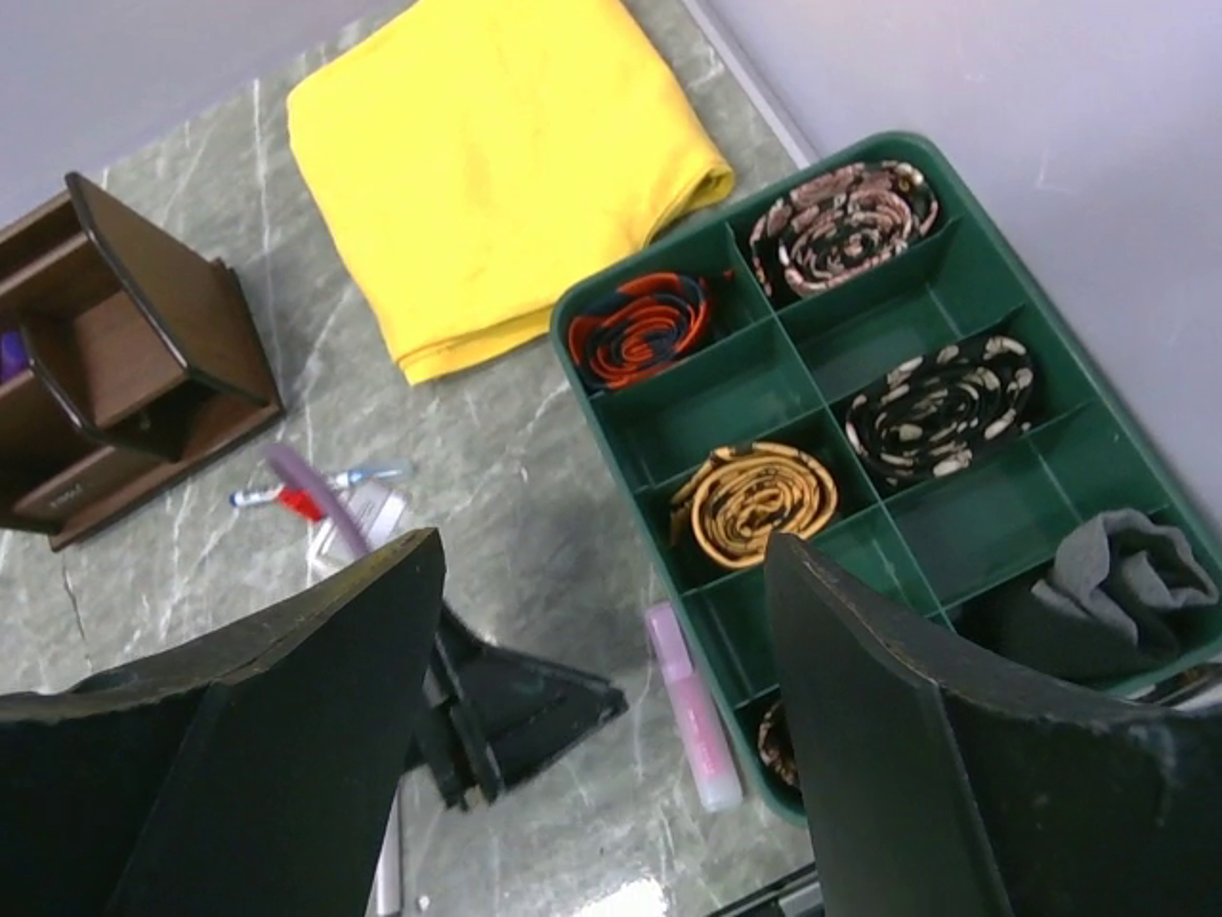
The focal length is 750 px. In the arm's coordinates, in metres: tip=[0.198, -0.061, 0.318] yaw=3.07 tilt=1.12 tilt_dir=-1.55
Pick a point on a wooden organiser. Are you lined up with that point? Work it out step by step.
Wooden organiser: pixel (146, 381)
Spot straight below the gripper: (723, 606)
Offset right in the image ≈ -0.347 m
Offset up in the image ≈ 0.136 m
Image right, in the arm's axes = (cos(yaw), sin(yaw)) = (cos(3.07), sin(3.07)) = (-0.997, 0.072)
Image up, in the arm's axes = (-sin(yaw), cos(yaw)) = (-0.072, -0.997)
Move = offset right * image right + offset up * image up = -0.347 * (-0.997, 0.072) + 0.136 * (-0.072, -0.997) = (0.336, -0.161) m
Goal = tip + move = (0.198, -0.061) + (0.336, -0.161) = (0.534, -0.222) m
Distance to move = sqrt(0.336^2 + (-0.161)^2) = 0.373 m
Lined up (within 0.02 m)? 0.373 >= 0.02, so no
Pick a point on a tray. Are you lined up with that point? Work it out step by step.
Tray: pixel (778, 371)
Spot straight below the gripper: (723, 606)
Offset right in the image ≈ 0.038 m
Offset up in the image ≈ 0.146 m
Image right, in the arm's axes = (cos(yaw), sin(yaw)) = (cos(3.07), sin(3.07)) = (-0.997, 0.072)
Image up, in the arm's axes = (-sin(yaw), cos(yaw)) = (-0.072, -0.997)
Move = offset right * image right + offset up * image up = 0.038 * (-0.997, 0.072) + 0.146 * (-0.072, -0.997) = (-0.048, -0.143) m
Goal = tip + move = (0.198, -0.061) + (-0.048, -0.143) = (0.150, -0.204) m
Distance to move = sqrt((-0.048)^2 + (-0.143)^2) = 0.151 m
Lined up (within 0.02 m)? 0.151 >= 0.02, so no
